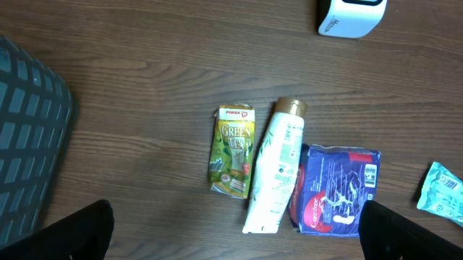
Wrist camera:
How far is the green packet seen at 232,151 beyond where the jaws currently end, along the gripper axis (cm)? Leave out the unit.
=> 22.2
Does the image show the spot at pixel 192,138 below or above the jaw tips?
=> above
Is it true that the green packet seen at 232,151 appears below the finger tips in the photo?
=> no
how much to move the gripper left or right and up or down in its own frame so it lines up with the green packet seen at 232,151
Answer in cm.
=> right by 0.1, down by 10.4
